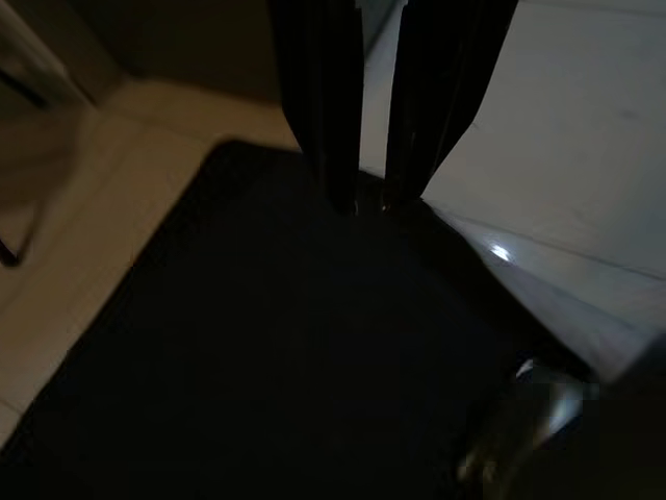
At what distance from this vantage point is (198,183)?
60.9 centimetres

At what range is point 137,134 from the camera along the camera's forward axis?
2.717 ft

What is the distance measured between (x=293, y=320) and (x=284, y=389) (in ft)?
0.227

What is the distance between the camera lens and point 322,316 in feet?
1.409

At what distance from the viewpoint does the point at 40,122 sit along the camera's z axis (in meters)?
0.888

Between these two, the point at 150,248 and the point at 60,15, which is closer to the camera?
the point at 150,248

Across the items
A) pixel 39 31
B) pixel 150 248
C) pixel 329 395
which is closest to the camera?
pixel 329 395

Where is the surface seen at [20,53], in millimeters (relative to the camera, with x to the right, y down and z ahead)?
(-626, -383, 843)

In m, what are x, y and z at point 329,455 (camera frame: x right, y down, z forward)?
(-0.003, 0.180, 0.359)

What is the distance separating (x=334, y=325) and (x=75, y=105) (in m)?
0.815

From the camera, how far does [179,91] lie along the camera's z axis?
0.855 metres

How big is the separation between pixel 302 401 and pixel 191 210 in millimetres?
304

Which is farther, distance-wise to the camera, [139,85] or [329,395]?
[139,85]

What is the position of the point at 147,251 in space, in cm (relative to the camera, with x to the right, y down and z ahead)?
(-24.4, 0.8, 55.1)

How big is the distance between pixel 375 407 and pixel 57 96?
0.954 m

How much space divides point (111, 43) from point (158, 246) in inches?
21.28

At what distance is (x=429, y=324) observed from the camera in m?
0.391

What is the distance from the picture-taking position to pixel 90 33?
834 millimetres

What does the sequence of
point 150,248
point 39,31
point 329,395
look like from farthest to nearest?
point 39,31
point 150,248
point 329,395

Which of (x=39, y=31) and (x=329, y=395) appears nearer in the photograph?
(x=329, y=395)

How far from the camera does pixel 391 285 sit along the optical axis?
1.384ft

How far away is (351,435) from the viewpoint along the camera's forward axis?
36.0 cm

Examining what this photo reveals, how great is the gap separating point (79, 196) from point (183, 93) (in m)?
0.285
